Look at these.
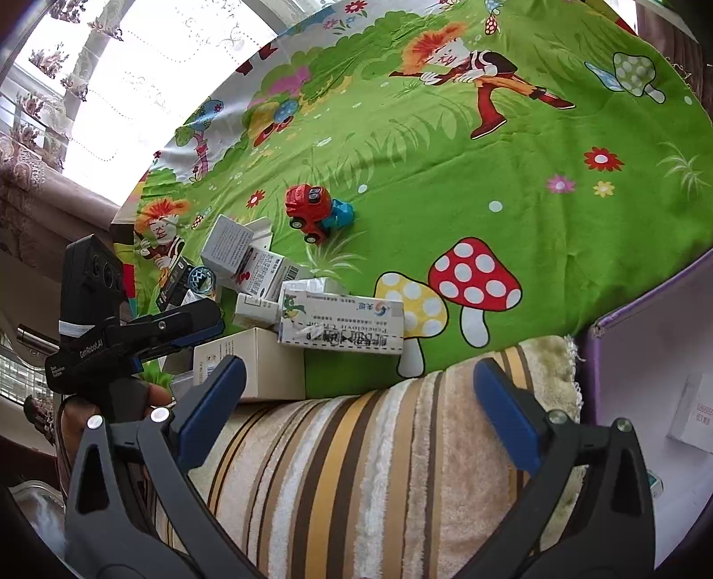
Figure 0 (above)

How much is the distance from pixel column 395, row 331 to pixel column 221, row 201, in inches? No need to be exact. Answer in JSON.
{"result_in": 16}

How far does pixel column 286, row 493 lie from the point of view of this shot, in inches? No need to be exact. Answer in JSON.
{"result_in": 4}

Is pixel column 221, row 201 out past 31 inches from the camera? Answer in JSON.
{"result": false}

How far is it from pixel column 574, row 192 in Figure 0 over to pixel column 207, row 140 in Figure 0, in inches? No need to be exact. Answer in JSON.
{"result_in": 26}

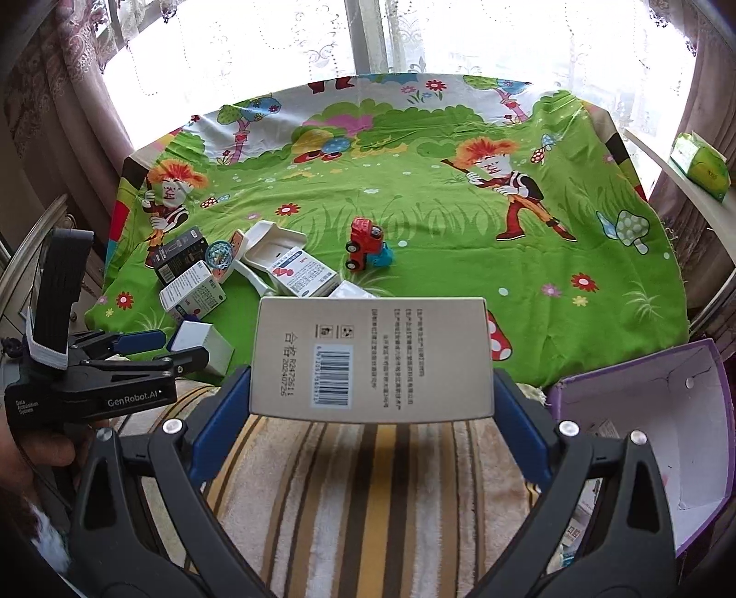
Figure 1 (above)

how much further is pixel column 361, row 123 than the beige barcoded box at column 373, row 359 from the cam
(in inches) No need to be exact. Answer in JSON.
{"result_in": 16}

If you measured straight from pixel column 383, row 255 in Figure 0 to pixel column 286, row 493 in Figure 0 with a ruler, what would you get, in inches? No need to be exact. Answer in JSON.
{"result_in": 7}

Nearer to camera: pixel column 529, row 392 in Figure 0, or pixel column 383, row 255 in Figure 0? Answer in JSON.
{"result": "pixel column 529, row 392 in Figure 0"}

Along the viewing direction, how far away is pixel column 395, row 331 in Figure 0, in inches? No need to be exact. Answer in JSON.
{"result_in": 6}

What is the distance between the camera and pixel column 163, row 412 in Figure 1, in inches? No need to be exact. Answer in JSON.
{"result_in": 6}

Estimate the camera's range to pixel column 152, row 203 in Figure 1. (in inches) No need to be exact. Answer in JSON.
{"result_in": 15}

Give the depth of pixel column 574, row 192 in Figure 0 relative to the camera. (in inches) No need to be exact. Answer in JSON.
{"result_in": 6}

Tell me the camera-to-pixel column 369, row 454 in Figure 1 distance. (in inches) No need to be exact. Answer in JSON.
{"result_in": 5}

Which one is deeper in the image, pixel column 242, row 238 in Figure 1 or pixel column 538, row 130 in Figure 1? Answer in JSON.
{"result": "pixel column 538, row 130 in Figure 1"}

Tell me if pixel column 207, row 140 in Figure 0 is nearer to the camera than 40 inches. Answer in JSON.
{"result": true}

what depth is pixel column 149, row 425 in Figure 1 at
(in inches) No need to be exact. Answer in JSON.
{"result_in": 5}

